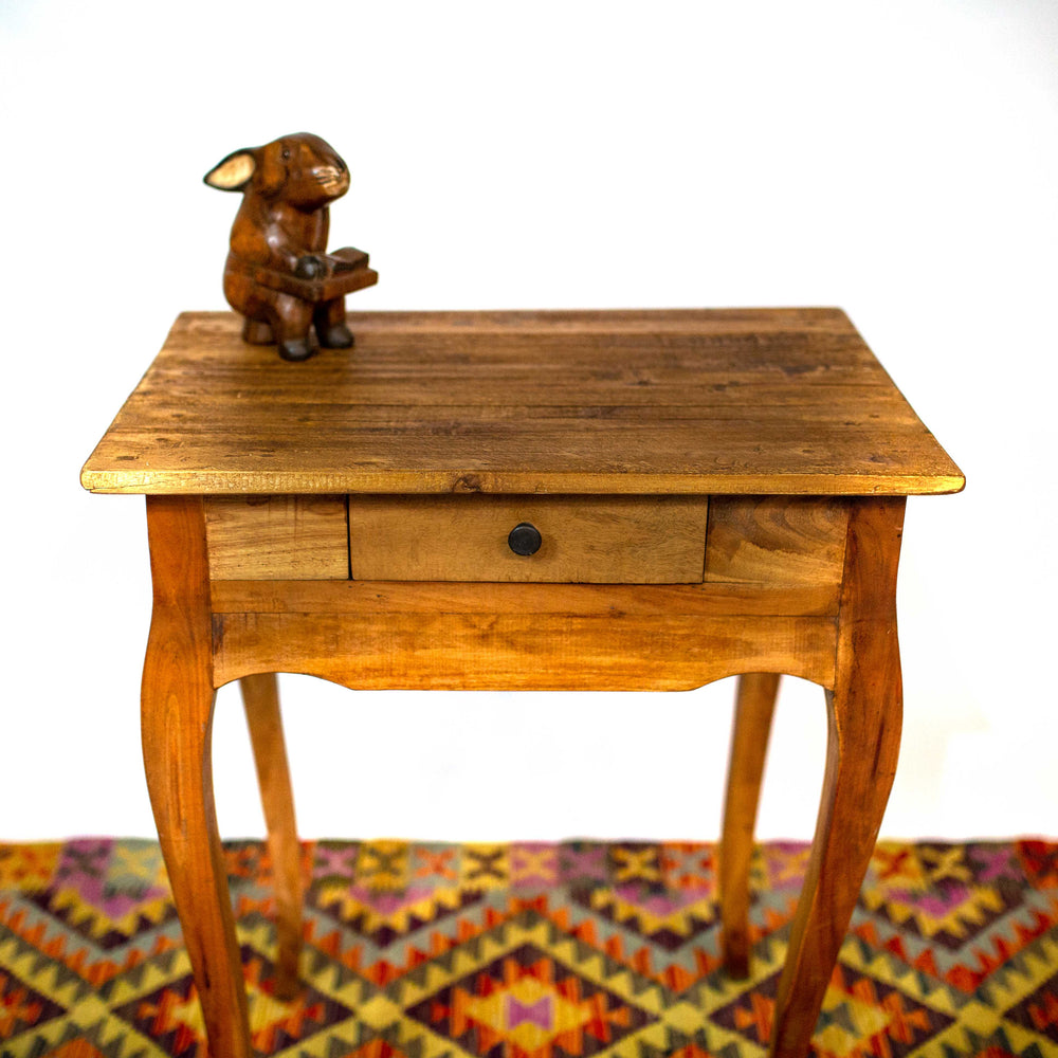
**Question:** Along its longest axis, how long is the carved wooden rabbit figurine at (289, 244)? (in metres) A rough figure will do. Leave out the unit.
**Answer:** 0.2

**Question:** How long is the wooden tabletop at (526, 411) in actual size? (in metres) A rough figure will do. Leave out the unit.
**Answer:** 0.7

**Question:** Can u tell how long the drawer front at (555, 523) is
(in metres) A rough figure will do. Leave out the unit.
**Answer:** 0.3

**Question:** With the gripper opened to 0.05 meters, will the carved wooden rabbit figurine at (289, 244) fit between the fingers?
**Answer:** no

